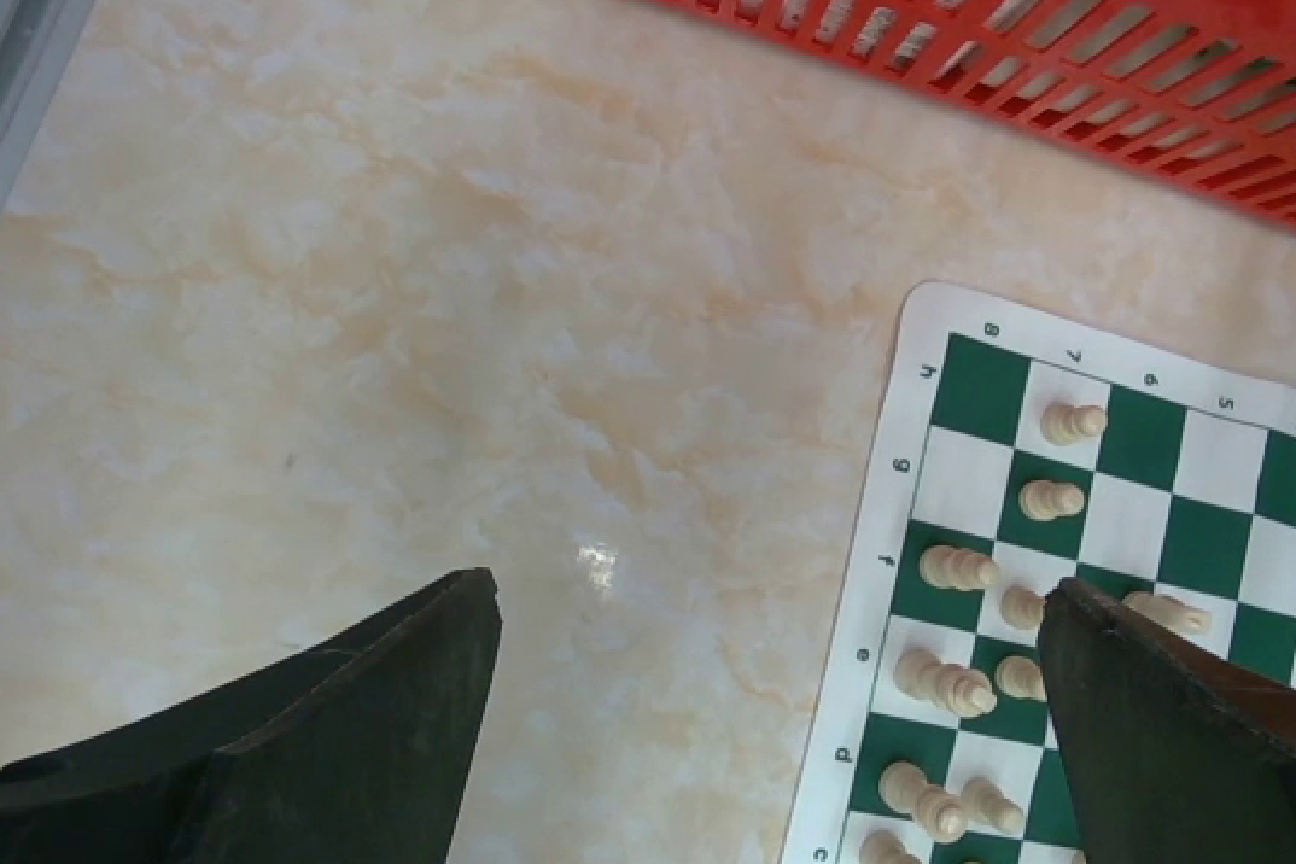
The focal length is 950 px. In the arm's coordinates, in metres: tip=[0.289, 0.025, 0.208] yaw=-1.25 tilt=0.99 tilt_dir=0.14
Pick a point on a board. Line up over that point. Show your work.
Board: pixel (1244, 498)
Going straight down, the gripper lands at: (631, 587)
Offset right in the picture ≈ 0.256 m
Offset up in the picture ≈ 0.034 m
Picture right, in the arm's axes = (cos(yaw), sin(yaw)) = (cos(-1.25), sin(-1.25)) = (0.315, -0.949)
Picture up, in the arm's axes = (-sin(yaw), cos(yaw)) = (0.949, 0.315)
Move = offset right × picture right + offset up × picture up = 0.256 × (0.315, -0.949) + 0.034 × (0.949, 0.315) = (0.113, -0.232) m
Target = tip + move = (0.289, 0.025) + (0.113, -0.232) = (0.402, -0.207) m
Distance to move = √(0.113² + (-0.232)²) = 0.258 m
Already lined up (within 0.02 m)? 0.258 ≥ 0.02, so no
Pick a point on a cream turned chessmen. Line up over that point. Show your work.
Cream turned chessmen: pixel (906, 792)
Going straight down, the gripper lands at: (631, 587)
Offset right in the picture ≈ 0.098 m
Offset up in the picture ≈ -0.075 m
Picture right, in the arm's axes = (cos(yaw), sin(yaw)) = (cos(-1.25), sin(-1.25)) = (0.315, -0.949)
Picture up, in the arm's axes = (-sin(yaw), cos(yaw)) = (0.949, 0.315)
Move = offset right × picture right + offset up × picture up = 0.098 × (0.315, -0.949) + (-0.075) × (0.949, 0.315) = (-0.040, -0.117) m
Target = tip + move = (0.289, 0.025) + (-0.040, -0.117) = (0.249, -0.092) m
Distance to move = √((-0.040)² + (-0.117)²) = 0.124 m
Already lined up (within 0.02 m)? 0.124 ≥ 0.02, so no
